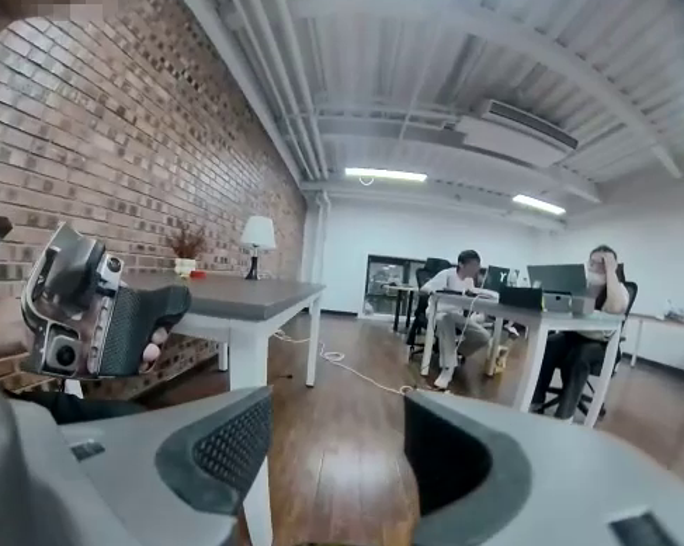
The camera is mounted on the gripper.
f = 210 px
how far between the spot at (433, 385) and the spot at (423, 204)
Give it in metres.
3.31 metres
Work out how far the spot at (367, 360) is from the camera's viewpoint. Give it in metres.
2.04 metres
Which sits further from the lens, the spot at (423, 204) or the spot at (243, 319)?
the spot at (423, 204)
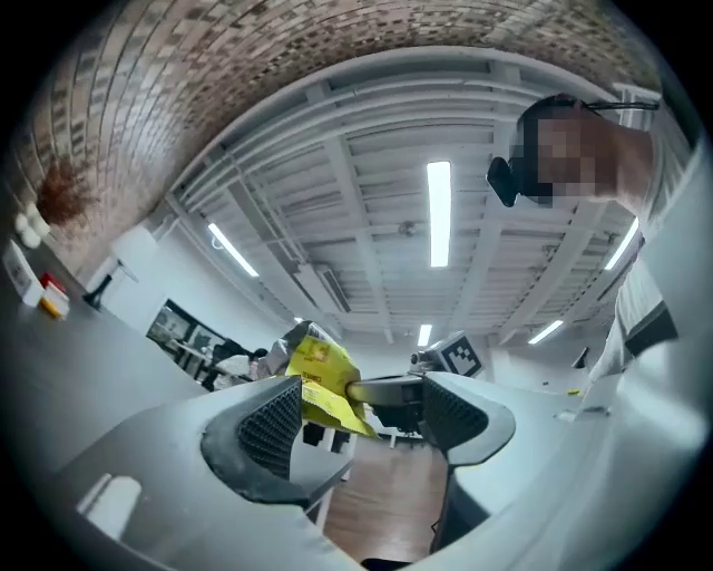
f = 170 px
how far between the spot at (471, 281) and the spot at (329, 168)
Give it in metres.
2.80 metres
Work out how far the spot at (337, 316) is from the camera's viewpoint. Give it in metres.
4.74 metres
Which sits further from the lens, the spot at (471, 281) or the spot at (490, 345)?
the spot at (490, 345)
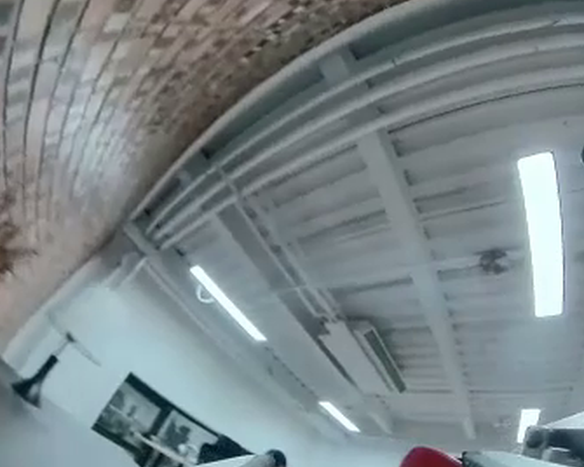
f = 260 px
how far between the spot at (124, 380) and the spot at (224, 103)
Give it in metres.
3.52 metres
Work out how far the spot at (224, 103) is from the camera's viewpoint. Give it in metres.
1.57 metres
Which sits further from the lens, the spot at (351, 417) or the spot at (232, 96)?
the spot at (351, 417)
